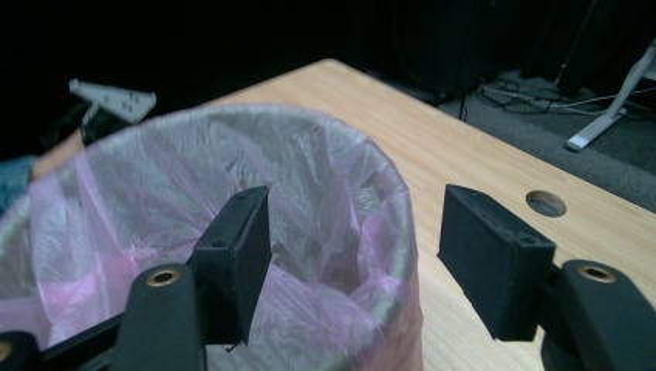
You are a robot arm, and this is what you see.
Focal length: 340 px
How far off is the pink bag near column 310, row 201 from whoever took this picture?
around 238 mm
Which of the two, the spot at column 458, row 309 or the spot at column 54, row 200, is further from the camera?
the spot at column 458, row 309
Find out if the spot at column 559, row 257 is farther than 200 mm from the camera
yes
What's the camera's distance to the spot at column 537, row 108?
around 1823 mm
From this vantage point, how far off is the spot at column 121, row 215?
around 217 mm
